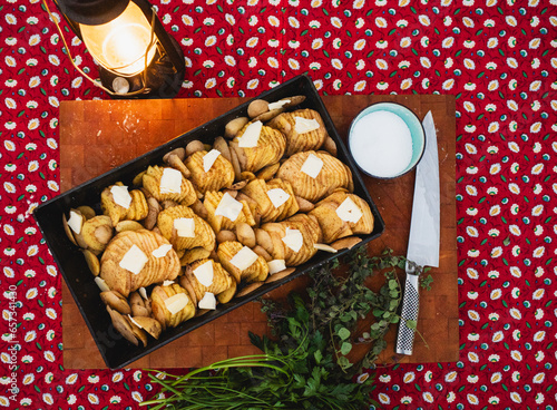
**Question:** Looking at the picture, what's the actual width of the teal ceramic bowl at (x=371, y=146), in cm? Round it.
**Answer:** Approx. 10 centimetres

**Question:** Please report the distance between the lens and the lantern metal base at (x=154, y=77). Measure in cm. Round it.
**Answer:** Approx. 87 centimetres

**Question:** I need the width of the black baking pan at (x=127, y=172). Measure in cm. Round it.
**Answer:** Approx. 21 centimetres

**Question:** How long is the wooden cutting board at (x=227, y=332), as best you can tell, in cm? Round it.
**Answer:** Approx. 57 centimetres

**Question:** The kitchen knife at (x=421, y=234) — real length, in cm? Round it.
**Answer:** Approx. 35 centimetres

**Question:** If you measured straight from the teal ceramic bowl at (x=371, y=146) to the wooden cutting board at (x=227, y=332) with a ruler, what would you get, in cm? Round it.
**Answer:** Approx. 33 centimetres

**Question:** Edge to edge, how wide is the kitchen knife at (x=421, y=234), in cm? Round it.
**Answer:** Approx. 4 centimetres

**Question:** how long is the black baking pan at (x=127, y=172)
Measure in cm. Round it.
**Answer:** Approx. 37 centimetres

